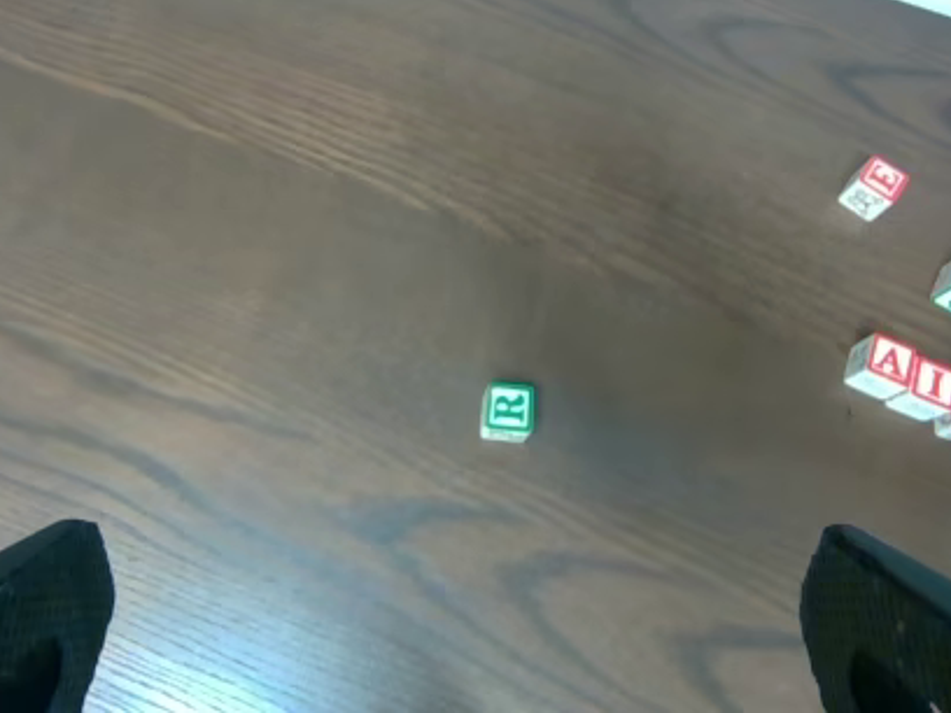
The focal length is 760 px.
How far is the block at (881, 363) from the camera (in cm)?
51.1
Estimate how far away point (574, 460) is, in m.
0.492
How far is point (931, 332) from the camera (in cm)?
53.8
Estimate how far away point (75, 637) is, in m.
0.088
